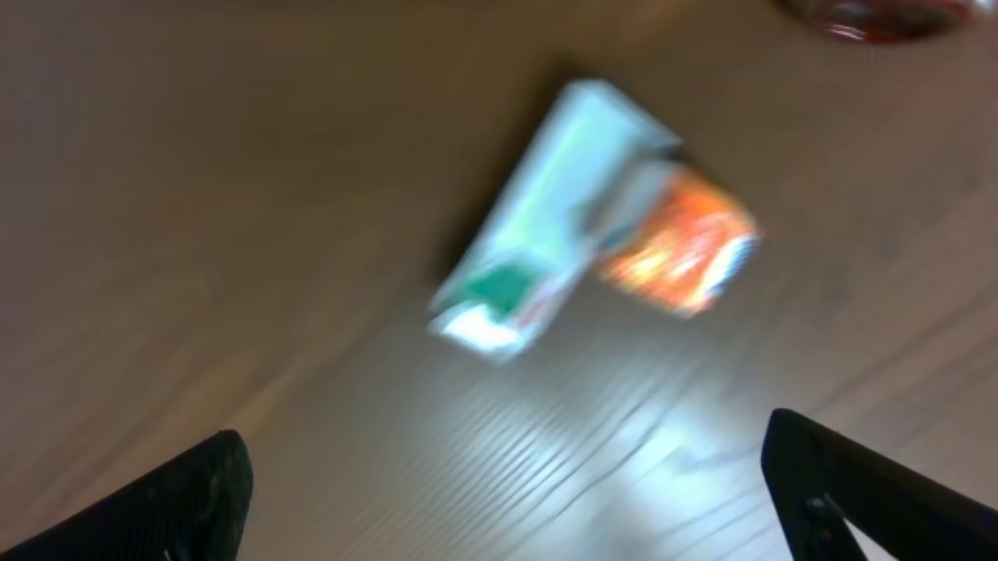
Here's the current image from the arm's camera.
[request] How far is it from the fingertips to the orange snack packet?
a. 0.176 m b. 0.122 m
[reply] a. 0.176 m
